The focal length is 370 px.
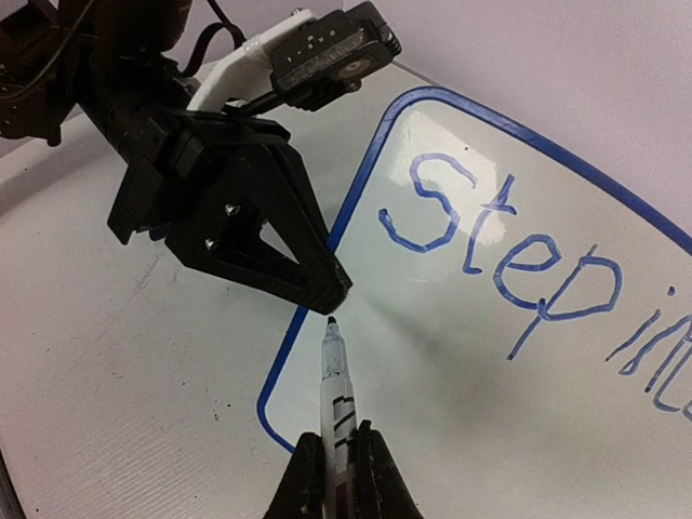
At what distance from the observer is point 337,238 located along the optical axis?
0.161 m

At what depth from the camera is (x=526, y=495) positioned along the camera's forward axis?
0.143 m

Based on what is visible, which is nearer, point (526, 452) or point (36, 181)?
point (526, 452)

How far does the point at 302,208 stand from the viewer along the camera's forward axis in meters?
0.159

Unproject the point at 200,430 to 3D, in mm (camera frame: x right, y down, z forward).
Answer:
(-94, 117, 227)

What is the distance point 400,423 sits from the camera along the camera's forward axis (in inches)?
6.57

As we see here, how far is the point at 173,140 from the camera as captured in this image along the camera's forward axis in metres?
0.128

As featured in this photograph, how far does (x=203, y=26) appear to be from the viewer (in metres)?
0.526

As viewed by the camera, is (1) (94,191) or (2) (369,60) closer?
(2) (369,60)

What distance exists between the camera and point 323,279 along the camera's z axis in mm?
160

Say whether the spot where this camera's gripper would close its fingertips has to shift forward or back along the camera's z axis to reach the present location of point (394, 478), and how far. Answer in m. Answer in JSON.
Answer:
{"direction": "back", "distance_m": 0.026}

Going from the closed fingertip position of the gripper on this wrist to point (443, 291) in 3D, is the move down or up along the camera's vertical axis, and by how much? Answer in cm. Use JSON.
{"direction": "up", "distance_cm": 3.9}

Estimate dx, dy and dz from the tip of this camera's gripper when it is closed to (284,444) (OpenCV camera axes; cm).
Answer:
(-3.5, 6.3, 11.7)

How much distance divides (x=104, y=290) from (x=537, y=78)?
61.0 centimetres

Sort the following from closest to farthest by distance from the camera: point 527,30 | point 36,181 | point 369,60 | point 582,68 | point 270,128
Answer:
1. point 369,60
2. point 270,128
3. point 36,181
4. point 582,68
5. point 527,30

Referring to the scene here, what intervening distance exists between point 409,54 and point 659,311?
0.664 meters

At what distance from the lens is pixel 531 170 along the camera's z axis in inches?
4.67

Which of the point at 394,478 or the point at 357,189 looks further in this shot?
the point at 357,189

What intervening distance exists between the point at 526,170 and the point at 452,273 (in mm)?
49

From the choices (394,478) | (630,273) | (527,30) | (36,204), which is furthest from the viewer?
(527,30)

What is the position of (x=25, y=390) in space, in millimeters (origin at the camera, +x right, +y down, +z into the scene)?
(-256, 106, 218)

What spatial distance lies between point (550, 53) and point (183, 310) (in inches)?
22.19

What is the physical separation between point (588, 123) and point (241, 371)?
0.539 m

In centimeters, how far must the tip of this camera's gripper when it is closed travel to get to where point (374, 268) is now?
8.0

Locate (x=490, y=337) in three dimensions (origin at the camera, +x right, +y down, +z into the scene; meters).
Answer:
(0.061, 0.031, 0.139)

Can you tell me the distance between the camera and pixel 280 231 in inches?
6.09

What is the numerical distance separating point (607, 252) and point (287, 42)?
145 mm
